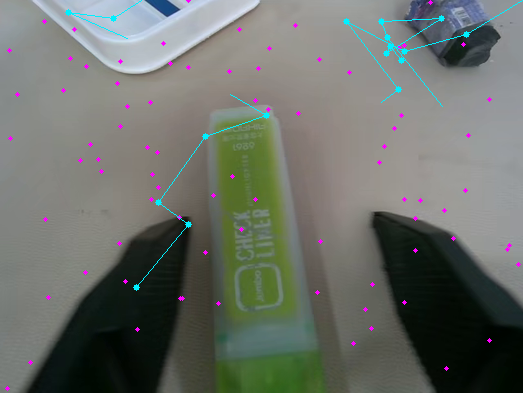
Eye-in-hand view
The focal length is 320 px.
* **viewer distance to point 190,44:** 13.9 centimetres
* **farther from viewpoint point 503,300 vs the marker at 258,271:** The marker at 258,271
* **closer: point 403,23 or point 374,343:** Point 374,343
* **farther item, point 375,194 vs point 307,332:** Point 375,194
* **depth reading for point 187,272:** 9.9 centimetres
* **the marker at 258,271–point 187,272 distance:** 2.9 centimetres
